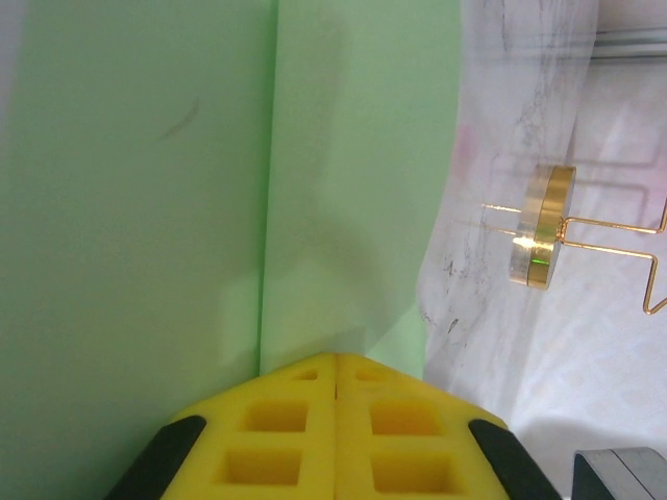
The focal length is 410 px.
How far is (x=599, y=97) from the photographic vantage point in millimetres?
594

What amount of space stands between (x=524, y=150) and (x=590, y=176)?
1.306 feet

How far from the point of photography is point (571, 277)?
23.30 inches

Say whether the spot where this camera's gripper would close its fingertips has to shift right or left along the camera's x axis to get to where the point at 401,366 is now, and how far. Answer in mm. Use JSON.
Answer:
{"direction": "right", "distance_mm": 19}

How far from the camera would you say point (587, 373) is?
56.8 cm

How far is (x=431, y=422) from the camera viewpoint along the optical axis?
6.5cm

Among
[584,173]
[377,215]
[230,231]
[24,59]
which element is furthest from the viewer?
[584,173]

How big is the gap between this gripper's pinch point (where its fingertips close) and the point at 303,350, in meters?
0.016

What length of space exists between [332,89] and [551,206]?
0.438 meters

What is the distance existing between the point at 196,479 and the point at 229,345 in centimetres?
2.6

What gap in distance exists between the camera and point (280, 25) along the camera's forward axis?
65 mm

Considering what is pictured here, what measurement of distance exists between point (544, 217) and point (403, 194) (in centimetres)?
40.9

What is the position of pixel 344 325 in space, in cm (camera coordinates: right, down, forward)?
(0.3, 1.7, 9.0)

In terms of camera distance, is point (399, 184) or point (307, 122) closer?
point (307, 122)

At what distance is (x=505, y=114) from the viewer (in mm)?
211

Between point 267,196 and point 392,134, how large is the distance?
0.032 m

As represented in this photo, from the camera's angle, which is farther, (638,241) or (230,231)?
(638,241)

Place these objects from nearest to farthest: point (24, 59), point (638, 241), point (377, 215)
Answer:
point (24, 59) → point (377, 215) → point (638, 241)

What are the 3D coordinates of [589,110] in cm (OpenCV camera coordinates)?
(38.2, -20.4, 59.9)

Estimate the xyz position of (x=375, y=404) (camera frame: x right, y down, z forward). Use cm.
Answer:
(0.7, 2.6, 6.9)

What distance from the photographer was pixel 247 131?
6.6cm

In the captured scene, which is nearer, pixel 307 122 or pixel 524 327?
pixel 307 122

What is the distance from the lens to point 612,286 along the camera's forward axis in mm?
563

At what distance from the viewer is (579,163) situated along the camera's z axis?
602 millimetres

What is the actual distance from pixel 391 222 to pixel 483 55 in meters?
0.105

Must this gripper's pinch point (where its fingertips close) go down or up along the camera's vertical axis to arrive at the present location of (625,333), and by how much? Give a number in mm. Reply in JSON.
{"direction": "down", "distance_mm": 87}

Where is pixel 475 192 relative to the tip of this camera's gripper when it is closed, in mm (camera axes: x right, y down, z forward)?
(67, -56, 99)
